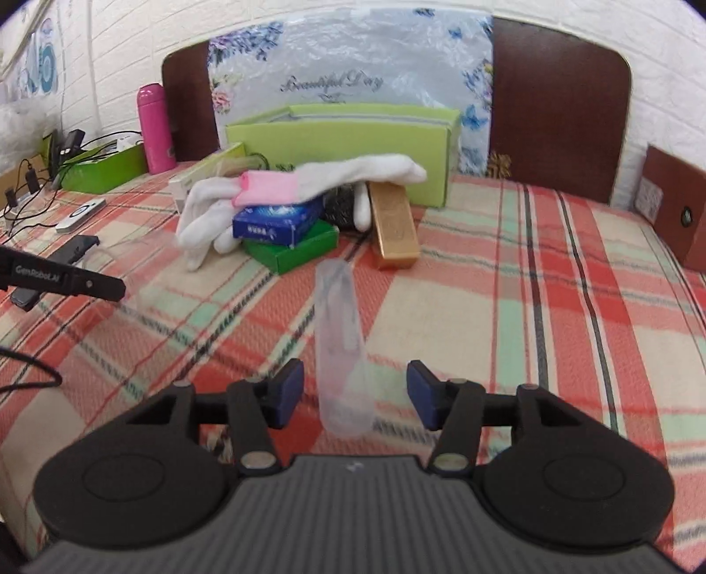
### For this photo, is the spot at (635, 300) or the spot at (358, 109) closer to the camera?
Options: the spot at (358, 109) | the spot at (635, 300)
the spot at (635, 300)

### Where along the depth axis is the spot at (569, 122), counting from the camera?
Options: 34.3 cm | 19.2 cm
34.3 cm

### For this image, is the camera closer to the spot at (506, 272) or not, when compared with the spot at (120, 511)?
Options: Yes | No
No

### Estimate how far from the lens the spot at (517, 221) is.
Options: 31.8 cm | 58.6 cm | 17.2 cm
31.8 cm

### Guess how far the spot at (559, 222) is from the lens.
Options: 10.0 cm | 31.4 cm | 17.7 cm
31.4 cm

### What is the Euclidean distance between the spot at (506, 272) and the spot at (559, 222)?
Options: 6.6 cm | 13.4 cm | 3.3 cm
13.4 cm

